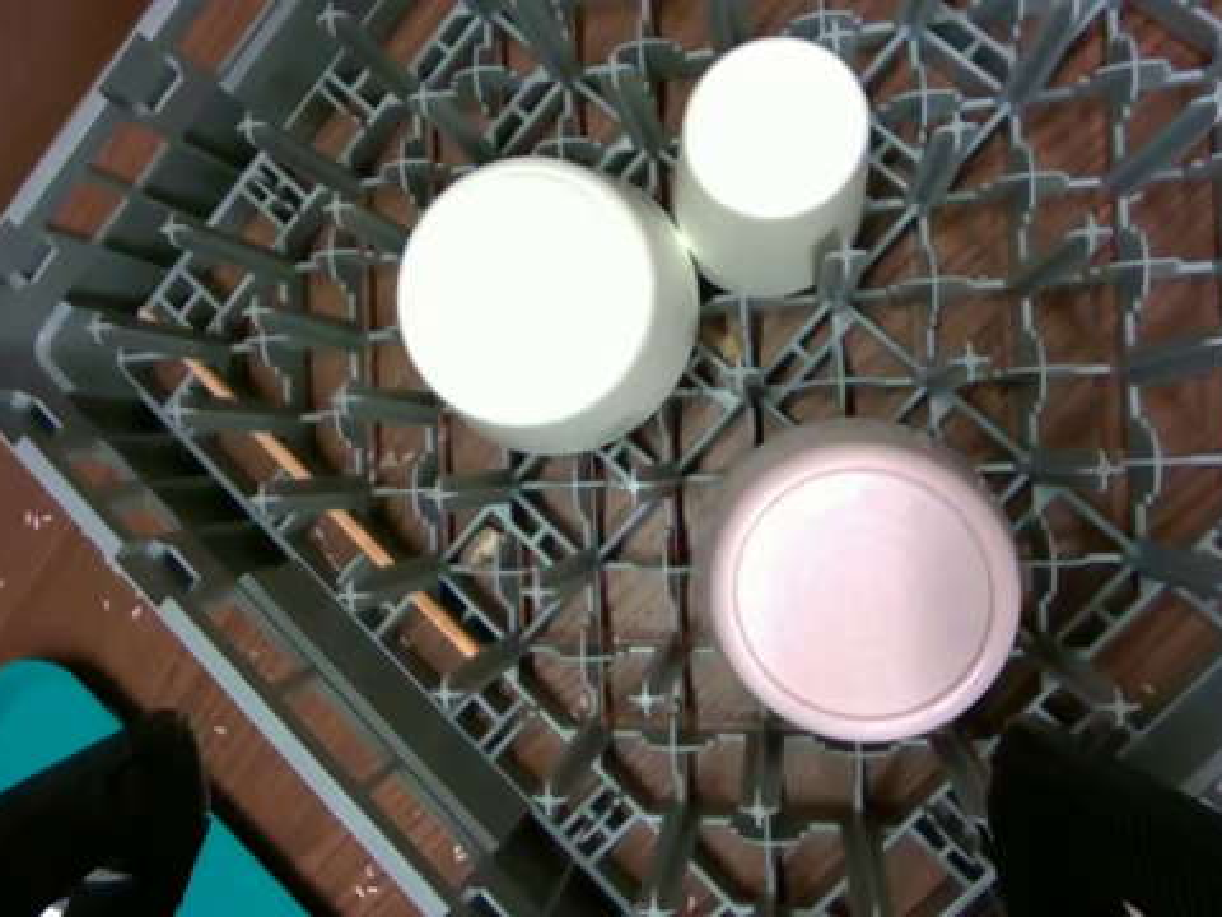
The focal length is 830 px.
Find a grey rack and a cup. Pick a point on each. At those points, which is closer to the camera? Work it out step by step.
Grey rack: pixel (596, 841), depth: about 37.6 cm
Cup: pixel (546, 278), depth: about 29.5 cm
Compare the depths: 29.5 < 37.6
Closer to the camera: cup
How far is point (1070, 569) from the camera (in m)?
0.335
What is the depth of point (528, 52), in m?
0.391
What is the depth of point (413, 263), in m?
0.305
